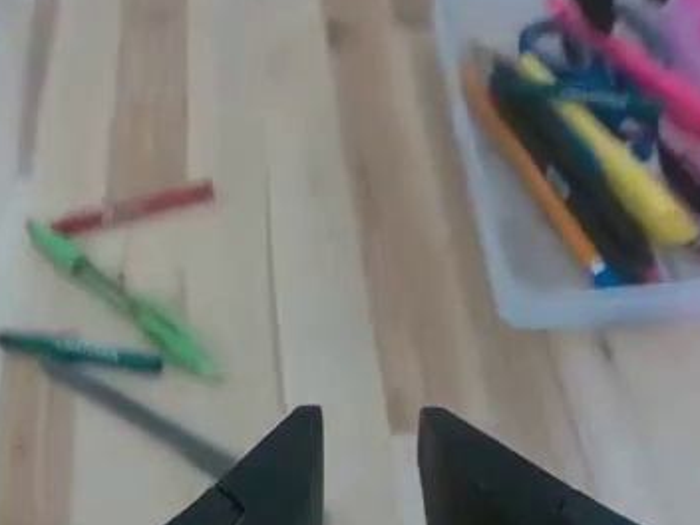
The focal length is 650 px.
Which edge of the red pen at (x=146, y=205), right or left as the camera sees it, should a person grab to hold it at the end nearest the gripper?
(1) right
(2) left
(1)
Suppose the arm on whichever side of the frame is closer handles the red pen at (x=146, y=205). Is that the left-side arm?
(1) no
(2) yes
(2)
